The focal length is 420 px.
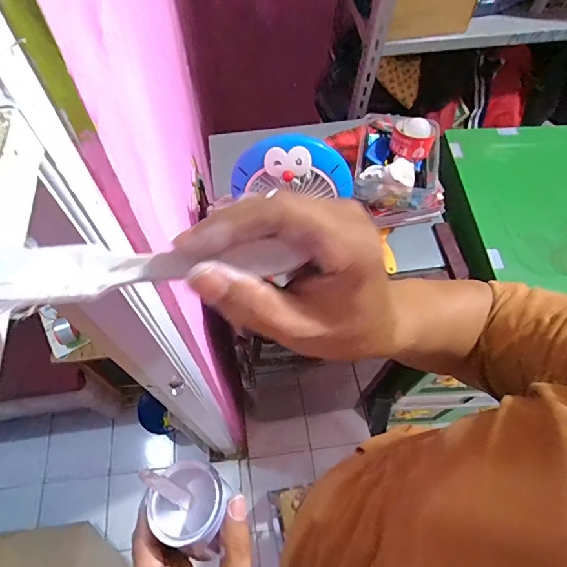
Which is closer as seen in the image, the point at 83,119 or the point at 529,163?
the point at 83,119

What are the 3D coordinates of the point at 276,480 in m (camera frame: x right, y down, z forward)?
(-0.037, 0.938, 2.041)

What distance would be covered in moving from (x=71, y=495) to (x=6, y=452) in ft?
1.199

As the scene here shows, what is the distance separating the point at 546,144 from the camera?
3.529ft

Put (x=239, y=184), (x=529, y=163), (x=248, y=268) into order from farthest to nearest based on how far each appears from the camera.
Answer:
(x=529, y=163)
(x=239, y=184)
(x=248, y=268)

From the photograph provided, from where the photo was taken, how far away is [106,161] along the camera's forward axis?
352 millimetres

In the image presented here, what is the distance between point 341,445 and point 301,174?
1.690m

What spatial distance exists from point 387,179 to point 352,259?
70.1cm

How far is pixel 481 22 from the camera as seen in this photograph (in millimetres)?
1191

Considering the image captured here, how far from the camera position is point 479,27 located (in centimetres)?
121.1

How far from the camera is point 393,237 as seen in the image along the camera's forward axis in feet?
3.280

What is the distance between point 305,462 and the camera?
2.083m

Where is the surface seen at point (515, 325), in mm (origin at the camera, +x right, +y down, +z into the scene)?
(188, 33, 347)

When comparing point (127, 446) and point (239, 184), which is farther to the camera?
point (127, 446)

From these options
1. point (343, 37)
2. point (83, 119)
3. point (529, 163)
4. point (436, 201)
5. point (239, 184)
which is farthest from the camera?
point (343, 37)

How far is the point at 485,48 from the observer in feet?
4.136

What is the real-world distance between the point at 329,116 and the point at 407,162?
941 millimetres

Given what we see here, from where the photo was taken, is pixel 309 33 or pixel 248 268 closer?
pixel 248 268

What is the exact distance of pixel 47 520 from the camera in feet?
6.381

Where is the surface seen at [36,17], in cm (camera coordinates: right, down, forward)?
(-14.9, -16.1, 24.1)

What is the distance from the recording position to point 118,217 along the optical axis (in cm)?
41.5

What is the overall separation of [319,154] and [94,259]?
2.115ft

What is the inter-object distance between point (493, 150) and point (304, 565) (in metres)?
1.057
